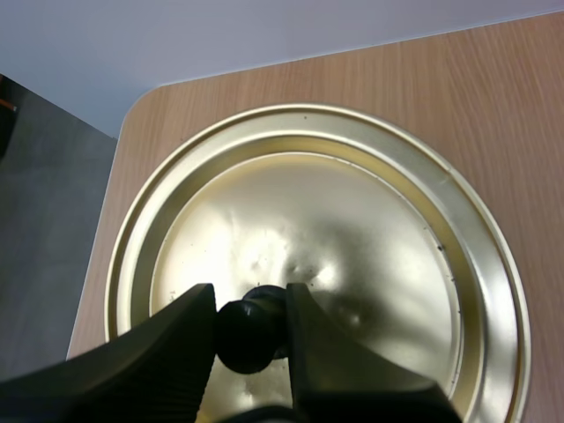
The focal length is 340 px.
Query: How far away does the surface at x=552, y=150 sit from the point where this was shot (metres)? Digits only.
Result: 0.227
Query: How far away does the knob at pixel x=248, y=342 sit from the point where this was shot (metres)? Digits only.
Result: 0.112
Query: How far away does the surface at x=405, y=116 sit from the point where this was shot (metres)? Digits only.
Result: 0.270
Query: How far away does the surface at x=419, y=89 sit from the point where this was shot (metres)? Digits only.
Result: 0.273
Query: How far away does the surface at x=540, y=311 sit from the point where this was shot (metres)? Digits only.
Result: 0.202
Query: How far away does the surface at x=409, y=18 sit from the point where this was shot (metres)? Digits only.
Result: 0.270
